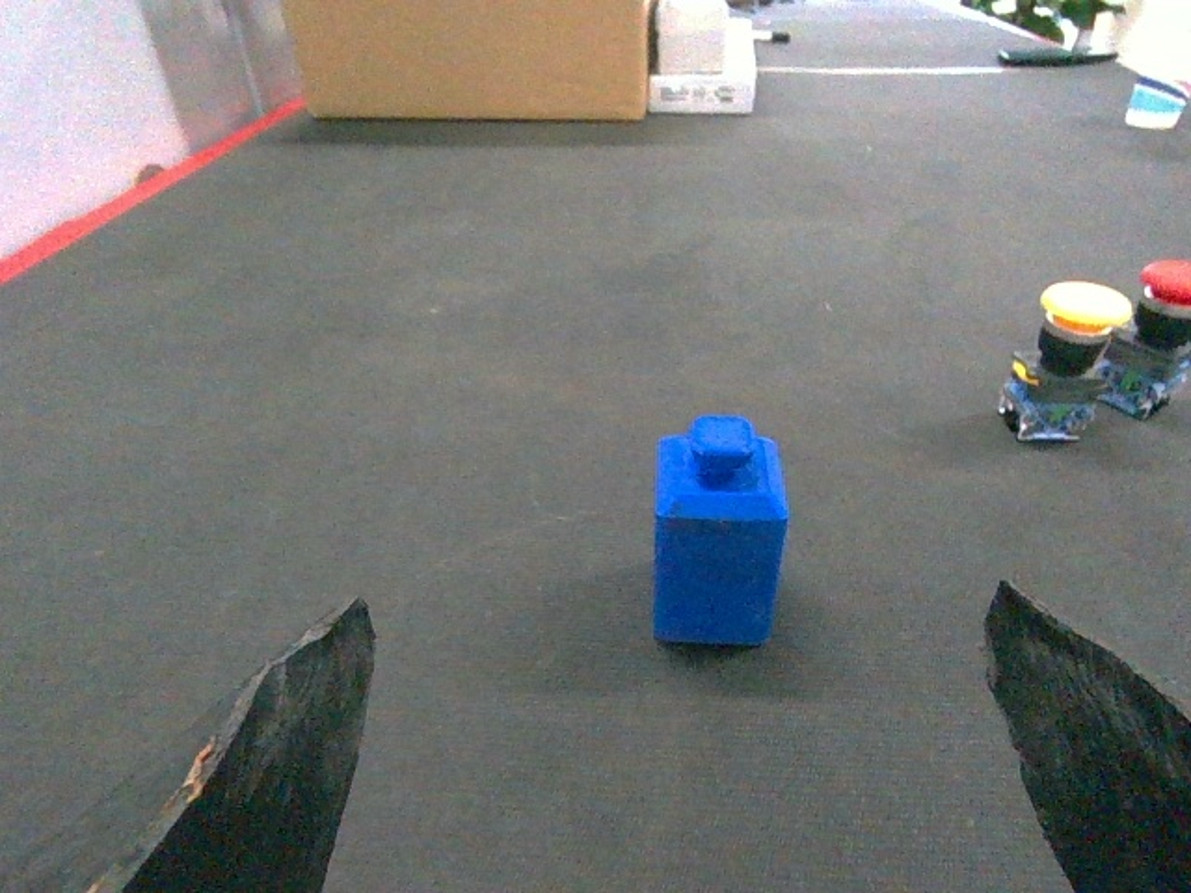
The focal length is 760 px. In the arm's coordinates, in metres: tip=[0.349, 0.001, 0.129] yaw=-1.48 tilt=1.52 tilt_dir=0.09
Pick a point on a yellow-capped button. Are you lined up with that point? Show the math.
Yellow-capped button: pixel (1085, 307)
Spot straight below the gripper: below the picture
Error right in the picture ~ 0.216 m
Error up in the picture ~ 0.266 m
Picture right, in the arm's axes = (cos(yaw), sin(yaw)) = (cos(-1.48), sin(-1.48)) = (0.091, -0.996)
Picture up, in the arm's axes = (-sin(yaw), cos(yaw)) = (0.996, 0.091)
Move = error right * picture right + error up * picture up = 0.216 * (0.091, -0.996) + 0.266 * (0.996, 0.091) = (0.285, -0.191) m
New position = tip + move = (0.349, 0.001) + (0.285, -0.191) = (0.634, -0.190) m
Length of the move = sqrt(0.285**2 + (-0.191)**2) = 0.343 m
Lined up (within 0.02 m)? 0.343 >= 0.02, so no
